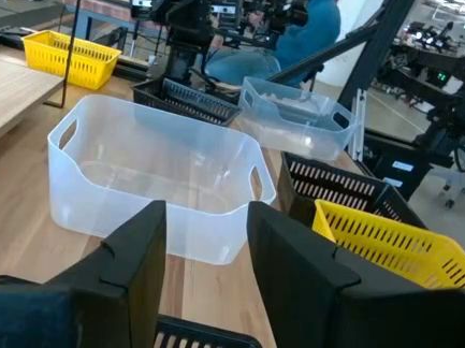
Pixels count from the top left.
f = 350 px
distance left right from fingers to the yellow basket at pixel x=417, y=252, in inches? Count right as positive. 9.2
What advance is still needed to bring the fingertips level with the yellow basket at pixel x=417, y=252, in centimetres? 20.6
